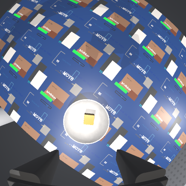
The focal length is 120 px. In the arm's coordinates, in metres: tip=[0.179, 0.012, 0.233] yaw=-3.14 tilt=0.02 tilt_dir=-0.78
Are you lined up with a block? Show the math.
Block: at (89, 119)
Where the gripper would land: (88, 118)
Error right in the image ≈ 0.003 m
Error up in the image ≈ -0.002 m
Image right, in the arm's axes = (cos(yaw), sin(yaw)) = (cos(-3.14), sin(-3.14)) = (-1.000, -0.002)
Image up, in the arm's axes = (-sin(yaw), cos(yaw)) = (0.002, -1.000)
Move = error right × image right + error up × image up = 0.003 × (-1.000, -0.002) + (-0.002) × (0.002, -1.000) = (-0.003, 0.002) m
New position = tip + move = (0.179, 0.012) + (-0.003, 0.002) = (0.176, 0.014) m
Distance to move = √((-0.003)² + 0.002²) = 0.004 m
Lined up (within 0.02 m)? 0.004 < 0.02, so yes
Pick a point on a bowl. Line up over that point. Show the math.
Bowl: at (77, 121)
Where the gripper would land: (88, 118)
Error right in the image ≈ -0.039 m
Error up in the image ≈ -0.019 m
Image right, in the arm's axes = (cos(yaw), sin(yaw)) = (cos(-3.14), sin(-3.14)) = (-1.000, -0.002)
Image up, in the arm's axes = (-sin(yaw), cos(yaw)) = (0.002, -1.000)
Move = error right × image right + error up × image up = -0.039 × (-1.000, -0.002) + (-0.019) × (0.002, -1.000) = (0.039, 0.019) m
New position = tip + move = (0.179, 0.012) + (0.039, 0.019) = (0.218, 0.031) m
Distance to move = √(0.039² + 0.019²) = 0.043 m
Lined up to begin with (within 0.02 m)? 0.043 ≥ 0.02, so no
